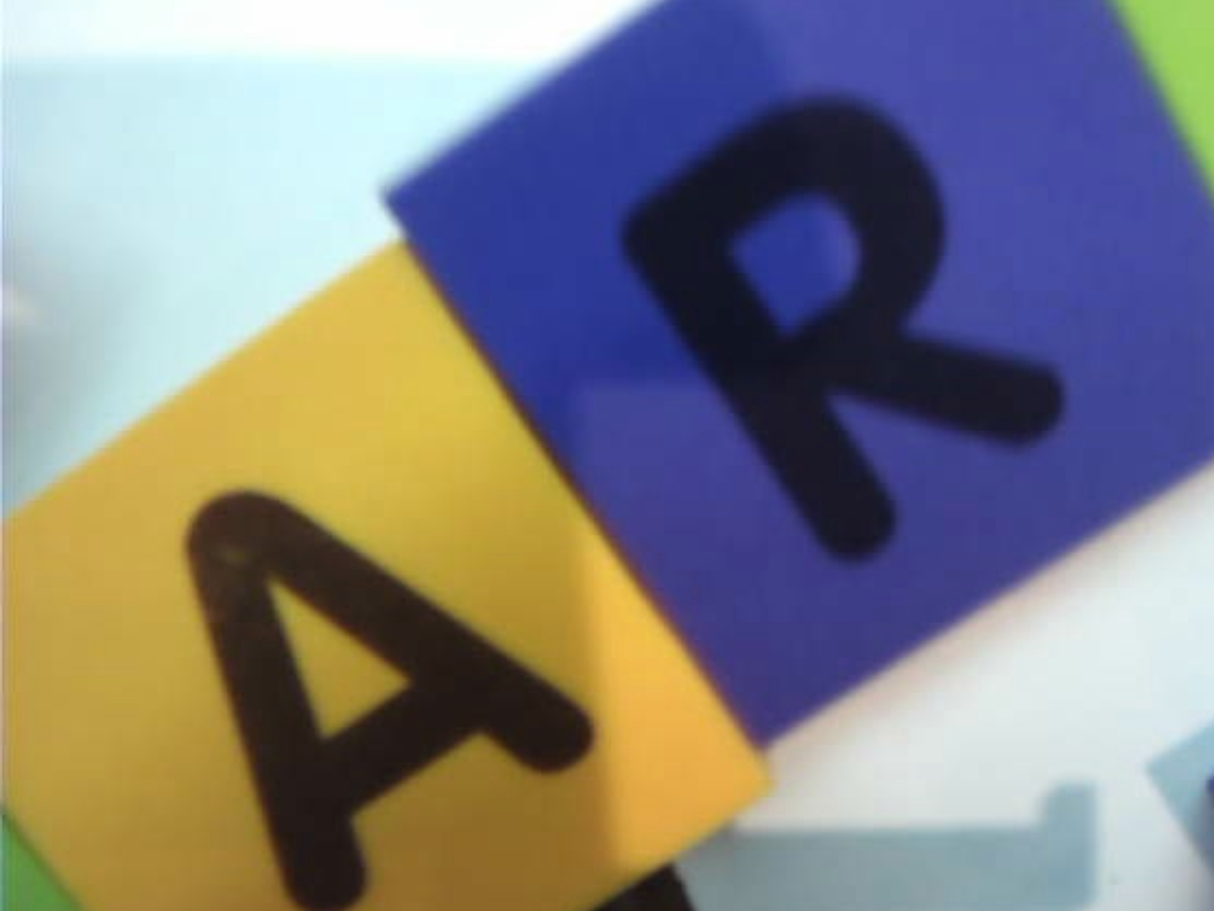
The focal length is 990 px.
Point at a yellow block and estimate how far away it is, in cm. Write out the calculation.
Location: (361, 431)
Endpoints: (63, 877), (584, 514)
Size in pixels = sqrt((584 - 63)^2 + (877 - 514)^2) = 635 px
Real size: about 5.0 cm
Distance from the camera = focal length * real size / size in pixels = 990 * 5.0 / 635 = 7.8 cm
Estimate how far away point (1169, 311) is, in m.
0.072
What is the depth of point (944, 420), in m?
0.073
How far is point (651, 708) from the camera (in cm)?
7.6
